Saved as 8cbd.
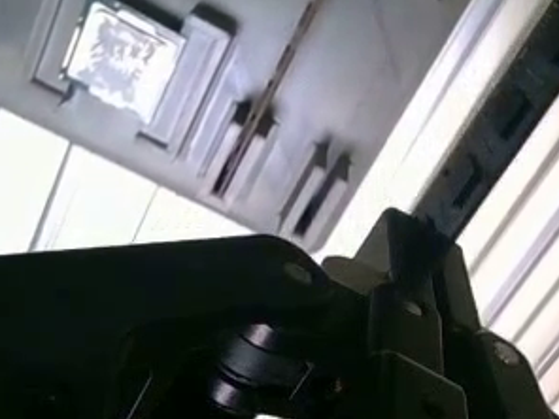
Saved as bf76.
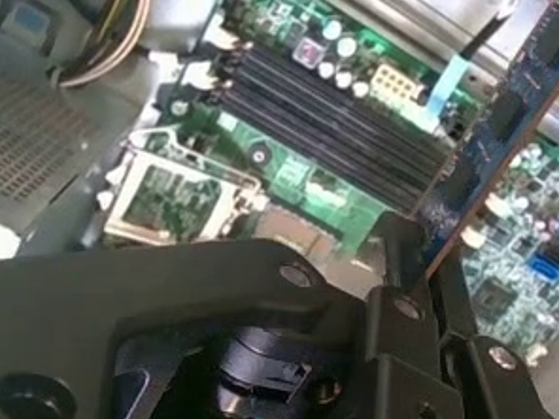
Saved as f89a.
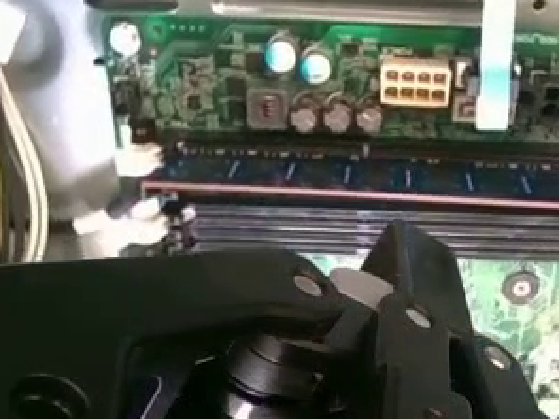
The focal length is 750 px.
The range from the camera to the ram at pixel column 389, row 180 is 19.4 cm.
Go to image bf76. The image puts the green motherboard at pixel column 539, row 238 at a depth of 37.9 cm.
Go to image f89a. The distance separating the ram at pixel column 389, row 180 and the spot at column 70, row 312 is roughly 12.2 cm.
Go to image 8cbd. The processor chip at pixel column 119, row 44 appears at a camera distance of 29.4 cm.
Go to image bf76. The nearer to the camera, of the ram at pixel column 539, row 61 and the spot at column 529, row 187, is the ram at pixel column 539, row 61.
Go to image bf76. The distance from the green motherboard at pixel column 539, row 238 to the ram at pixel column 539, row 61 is 26.2 cm.
